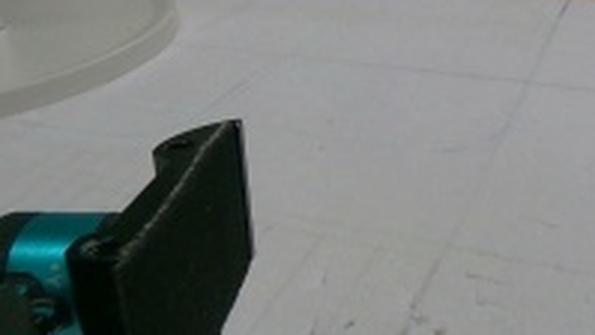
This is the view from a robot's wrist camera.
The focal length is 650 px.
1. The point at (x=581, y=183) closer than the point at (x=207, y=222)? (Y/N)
N.
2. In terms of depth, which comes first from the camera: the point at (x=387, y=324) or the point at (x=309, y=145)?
The point at (x=387, y=324).
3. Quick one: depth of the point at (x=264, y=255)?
210 millimetres.
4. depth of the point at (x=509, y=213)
209 millimetres.
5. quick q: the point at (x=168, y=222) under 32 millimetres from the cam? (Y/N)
N.
